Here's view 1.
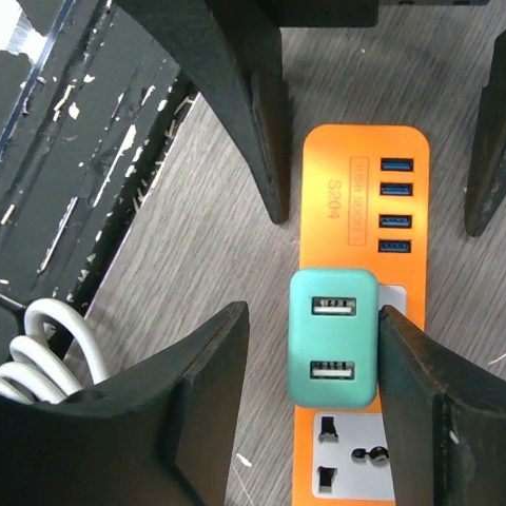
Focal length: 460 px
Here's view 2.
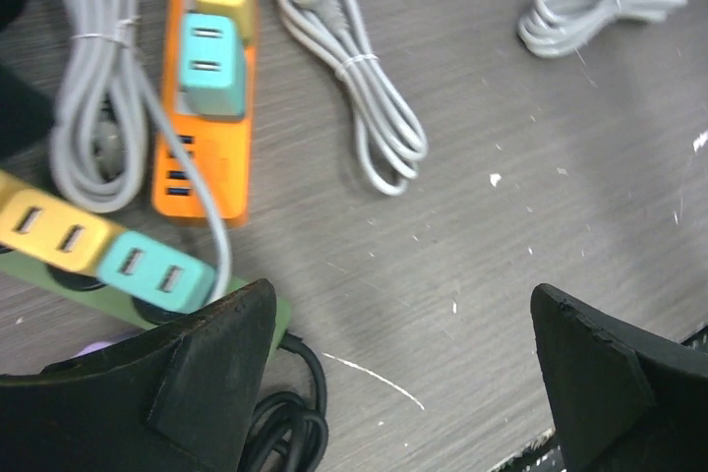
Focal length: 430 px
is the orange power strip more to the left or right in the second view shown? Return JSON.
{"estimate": "left"}
